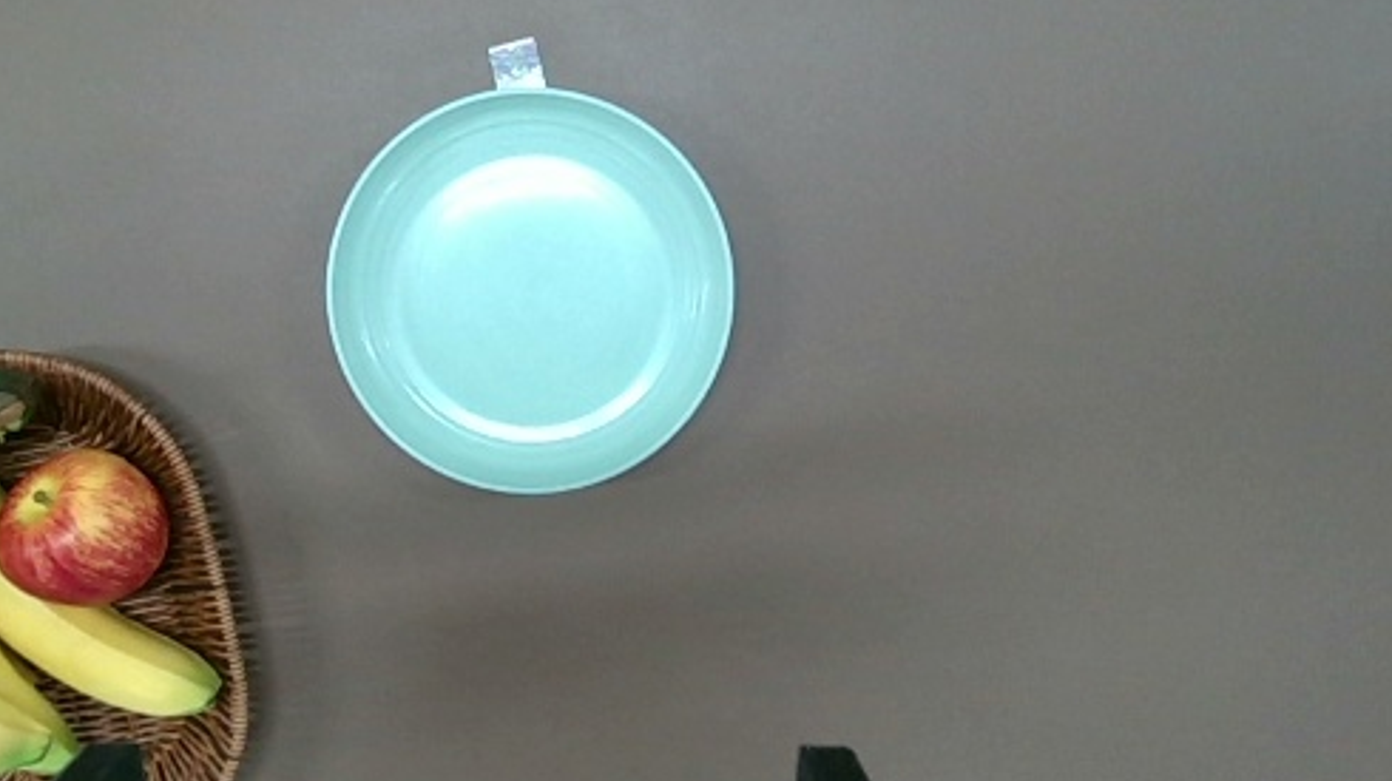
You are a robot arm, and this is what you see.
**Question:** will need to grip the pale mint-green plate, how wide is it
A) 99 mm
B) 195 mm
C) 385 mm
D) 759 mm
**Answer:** B

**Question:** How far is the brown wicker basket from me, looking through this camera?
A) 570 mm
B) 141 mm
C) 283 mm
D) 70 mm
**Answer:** A

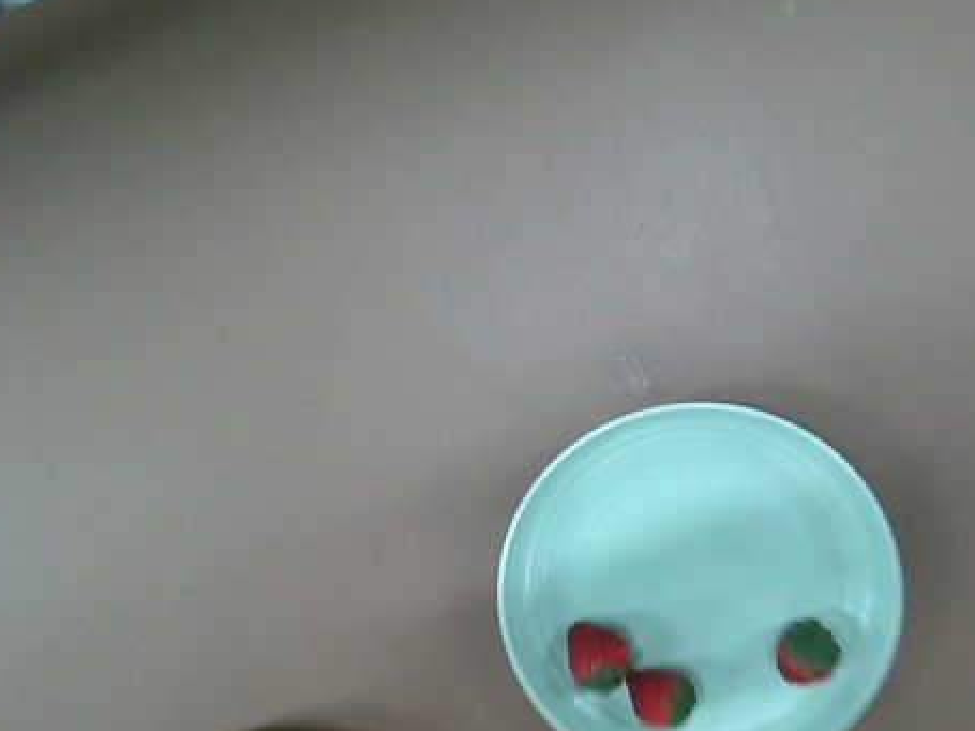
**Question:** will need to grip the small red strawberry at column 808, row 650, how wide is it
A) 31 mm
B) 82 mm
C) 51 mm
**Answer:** A

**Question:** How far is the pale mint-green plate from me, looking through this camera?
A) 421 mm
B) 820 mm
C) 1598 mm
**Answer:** A

